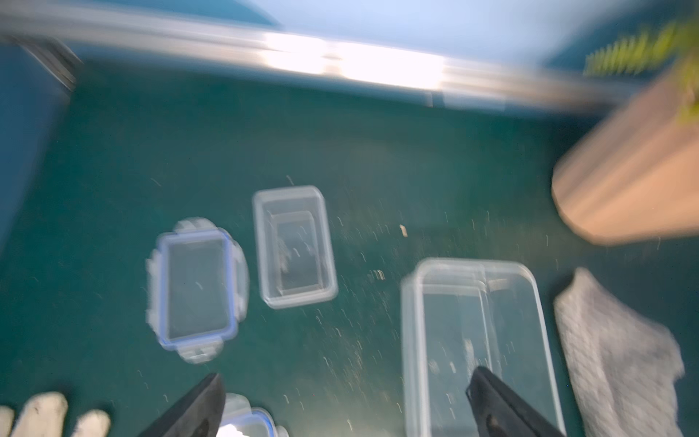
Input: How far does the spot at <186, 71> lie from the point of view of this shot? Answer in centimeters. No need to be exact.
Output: The spot at <186, 71> sits about 40cm away.
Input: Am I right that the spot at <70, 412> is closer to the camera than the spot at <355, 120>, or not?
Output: yes
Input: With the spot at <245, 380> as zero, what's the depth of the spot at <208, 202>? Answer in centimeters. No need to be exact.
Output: The spot at <208, 202> is farther by 5cm.
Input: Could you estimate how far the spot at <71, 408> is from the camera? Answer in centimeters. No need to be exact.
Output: Roughly 27cm.
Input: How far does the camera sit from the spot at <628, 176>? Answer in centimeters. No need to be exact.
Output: 30cm or so.
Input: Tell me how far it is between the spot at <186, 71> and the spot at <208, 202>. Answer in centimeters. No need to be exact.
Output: 22cm
